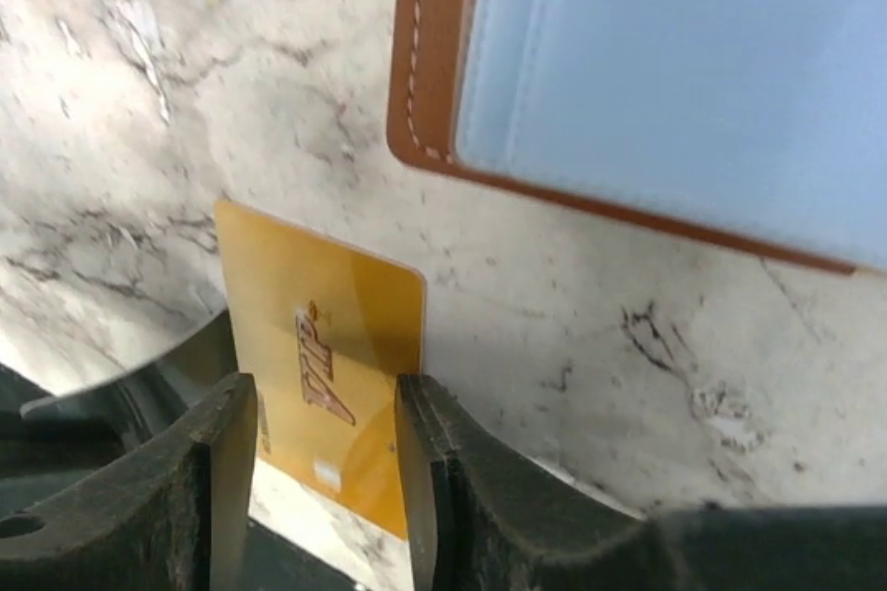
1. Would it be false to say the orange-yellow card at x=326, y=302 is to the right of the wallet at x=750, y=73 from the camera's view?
Yes.
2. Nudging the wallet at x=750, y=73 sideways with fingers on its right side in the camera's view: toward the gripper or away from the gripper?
Toward the gripper.
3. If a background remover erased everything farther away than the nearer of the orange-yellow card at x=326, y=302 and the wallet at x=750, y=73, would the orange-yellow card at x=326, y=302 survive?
No.
